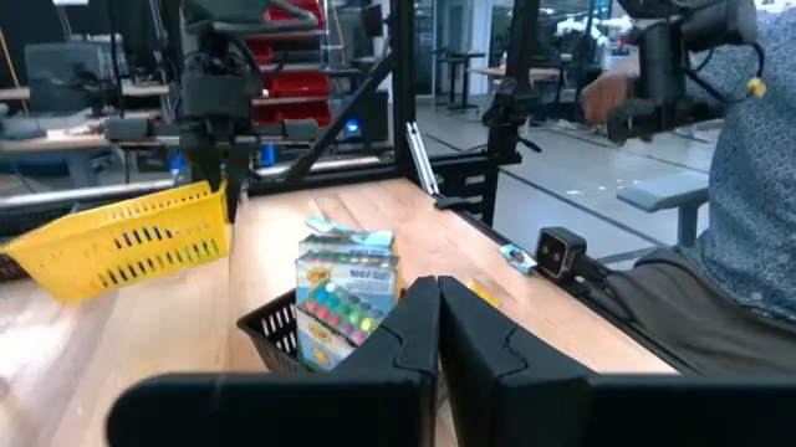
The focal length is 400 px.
**Question:** How much more forward travel do the fingers need to be level with the basket seen at <117, 243>?
**Answer:** 22.4 cm

**Question:** What is the lateral distance, with direction, from the gripper tips to the basket seen at <117, 243>?
**Answer:** left by 25.8 cm

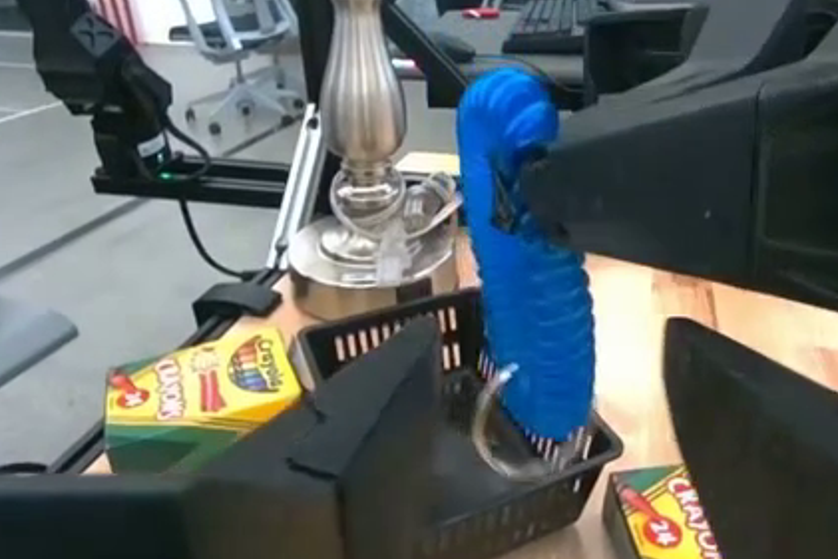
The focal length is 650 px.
**Question:** How much more forward travel do the fingers need to be level with the black basket seen at <496, 514>?
**Answer:** 11.1 cm

**Question:** What is the lateral distance, with direction, from the gripper tips to the black basket seen at <496, 514>?
**Answer:** left by 1.3 cm

